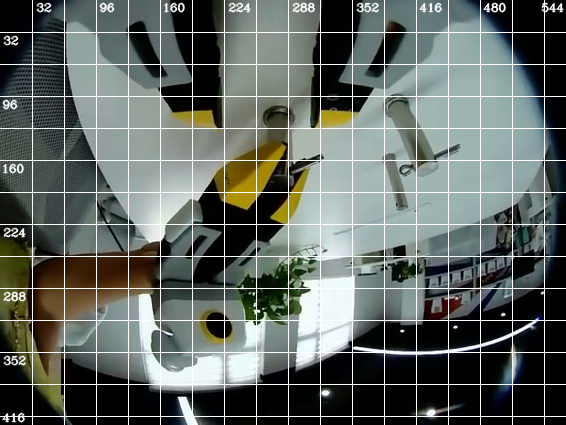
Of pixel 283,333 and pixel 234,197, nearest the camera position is pixel 234,197.
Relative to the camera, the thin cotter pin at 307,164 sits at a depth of 0.11 metres.
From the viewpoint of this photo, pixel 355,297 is 3.72 metres away.
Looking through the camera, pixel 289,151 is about 0.12 metres away.
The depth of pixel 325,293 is 3.31 metres.
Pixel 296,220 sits 0.41 metres from the camera.
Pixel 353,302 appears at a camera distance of 3.67 metres.
